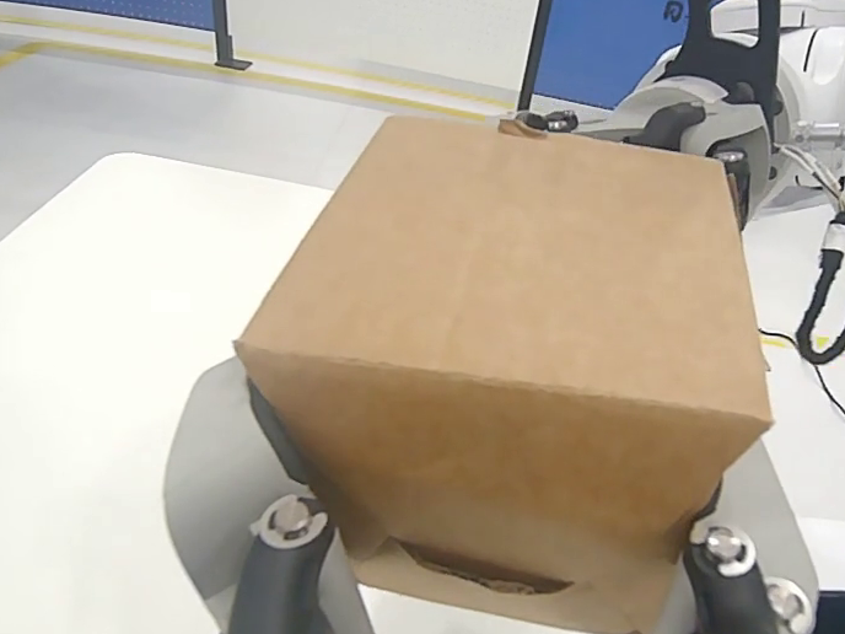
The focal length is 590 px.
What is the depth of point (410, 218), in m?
0.10
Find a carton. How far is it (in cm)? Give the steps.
Position in the image: (506, 331)
Edges: (244, 328), (771, 415)
Size in pixels = sqrt((771 - 244)^2 + (415 - 328)^2) = 534 px
Real size: about 7.6 cm
Depth = focal length * real size / size in pixels = 590 * 7.6 / 534 = 8.4 cm
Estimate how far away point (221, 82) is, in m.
2.51
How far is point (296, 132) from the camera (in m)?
2.28
